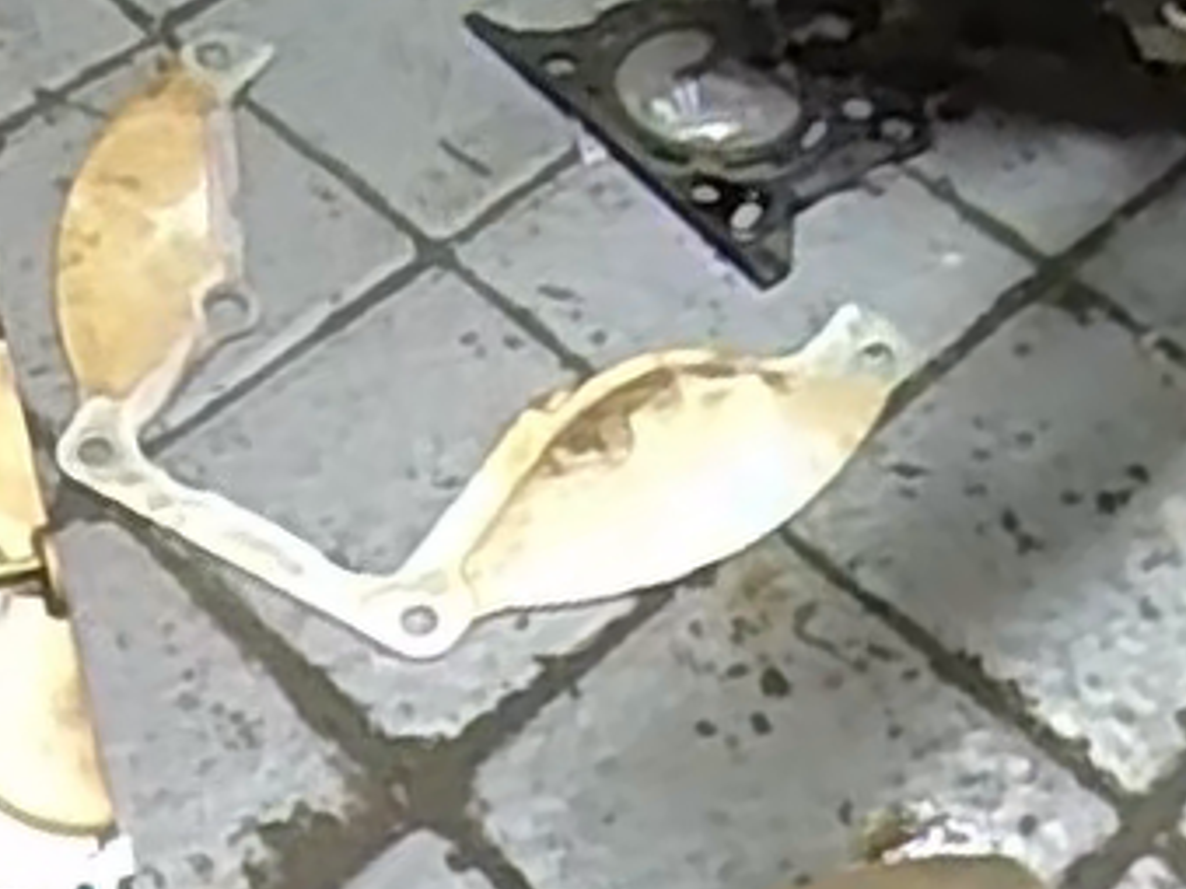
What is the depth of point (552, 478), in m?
0.756
